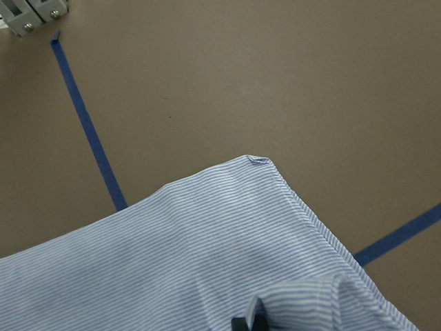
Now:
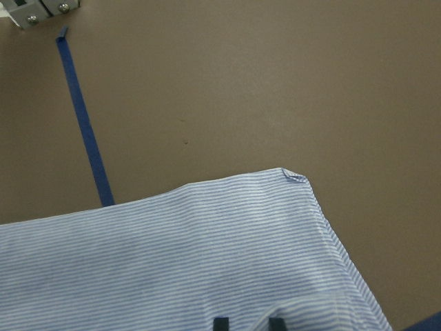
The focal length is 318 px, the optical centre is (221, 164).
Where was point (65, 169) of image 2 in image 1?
[67, 149]
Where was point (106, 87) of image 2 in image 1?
[97, 77]
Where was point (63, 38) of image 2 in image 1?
[57, 40]
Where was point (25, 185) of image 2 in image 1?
[33, 165]
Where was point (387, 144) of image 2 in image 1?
[343, 99]
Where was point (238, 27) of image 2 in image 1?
[209, 15]
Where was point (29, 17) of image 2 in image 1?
[26, 25]
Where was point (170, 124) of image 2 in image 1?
[155, 102]
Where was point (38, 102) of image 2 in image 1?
[38, 96]
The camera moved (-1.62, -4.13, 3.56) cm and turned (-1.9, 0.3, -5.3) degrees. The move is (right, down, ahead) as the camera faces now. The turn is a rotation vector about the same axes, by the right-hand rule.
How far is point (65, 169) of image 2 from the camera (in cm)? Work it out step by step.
In image 1: (67, 149)
Lens distortion: small
With the camera's turn undone = (67, 149) rotated by (1.9, -0.3, 5.3) degrees = (67, 124)
Shift in y = 124 − 169 = -45 px
Pixels from centre = 124 − 164 = -40 px
Depth = (focal length × move down − pixels from centre × move ahead) ÷ shift = (318 × (-4.13) − (-40) × 3.56) ÷ (-45) = (-1313.34 − (-142.4)) ÷ (-45) = -1170.94 ÷ (-45) = 26.0 cm
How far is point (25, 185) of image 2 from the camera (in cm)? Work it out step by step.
In image 1: (33, 165)
Lens distortion: small
With the camera's turn undone = (33, 165) rotated by (1.9, -0.3, 5.3) degrees = (32, 137)
Shift in y = 137 − 185 = -48 px
Pixels from centre = 137 − 164 = -27 px
Depth = (focal length × move down − pixels from centre × move ahead) ÷ shift = (318 × (-4.13) − (-27) × 3.56) ÷ (-48) = (-1313.34 − (-96.12)) ÷ (-48) = -1217.22 ÷ (-48) = 25.4 cm
